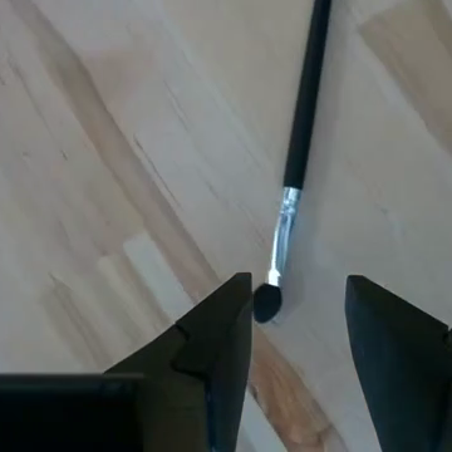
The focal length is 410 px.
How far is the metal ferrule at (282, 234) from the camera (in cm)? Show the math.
Real size ≈ 3.2 cm
Edge pixels: (272, 284), (293, 187)
Size in pixels = √((293 - 272)² + (284 - 187)²) = 99 px
Depth = focal length × real size / size in pixels = 410 × 3.2 / 99 = 13.3 cm
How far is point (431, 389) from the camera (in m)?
0.063
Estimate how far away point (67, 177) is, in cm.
13.3
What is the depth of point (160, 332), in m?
0.127
